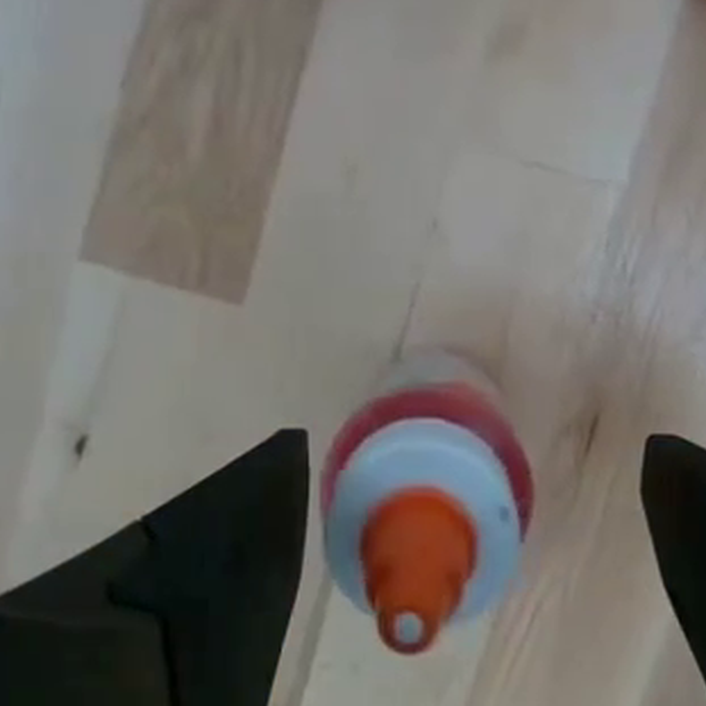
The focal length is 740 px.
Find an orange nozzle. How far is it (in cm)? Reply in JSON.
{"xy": [416, 548], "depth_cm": 9.2}
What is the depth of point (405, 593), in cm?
8.7
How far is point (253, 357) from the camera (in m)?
0.195
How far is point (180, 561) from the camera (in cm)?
6.7
